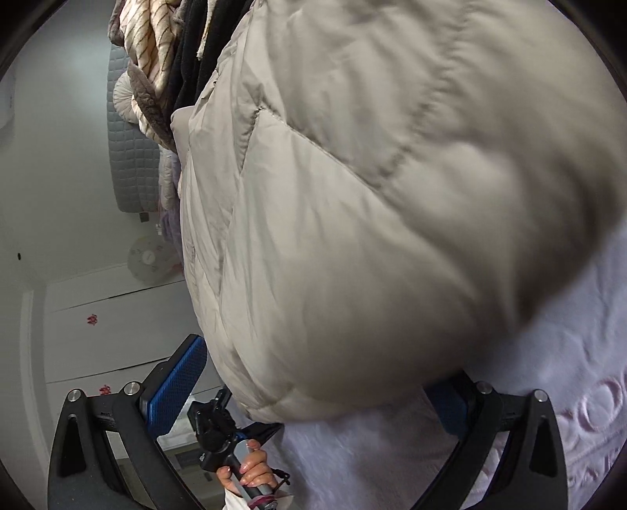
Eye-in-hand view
Which one is more in the foreground, the jacket at 392,195 or the bedspread at 392,450? the jacket
Pick the nearer of pixel 167,235 and pixel 502,361. pixel 502,361
Can you tell if pixel 276,185 is more than 1 inch away from the camera? Yes or no? yes
What is the depth value of pixel 251,320? approximately 3.7 inches
How far off is pixel 126,211 from whoever took this picture? approximately 59.0 inches
